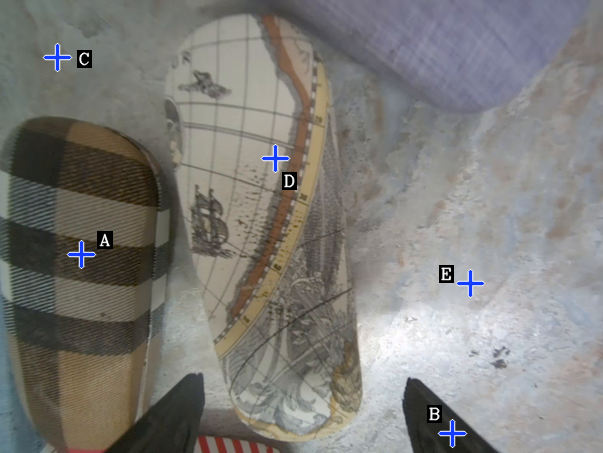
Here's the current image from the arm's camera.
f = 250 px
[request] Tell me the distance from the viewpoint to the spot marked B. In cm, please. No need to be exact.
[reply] 6
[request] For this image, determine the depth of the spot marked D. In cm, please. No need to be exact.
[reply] 8
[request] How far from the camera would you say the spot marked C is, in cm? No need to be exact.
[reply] 12
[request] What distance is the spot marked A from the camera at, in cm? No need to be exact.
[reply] 10
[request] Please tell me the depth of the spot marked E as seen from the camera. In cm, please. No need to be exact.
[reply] 11
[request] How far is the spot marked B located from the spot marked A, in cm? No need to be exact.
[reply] 14
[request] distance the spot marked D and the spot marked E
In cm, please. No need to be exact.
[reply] 10
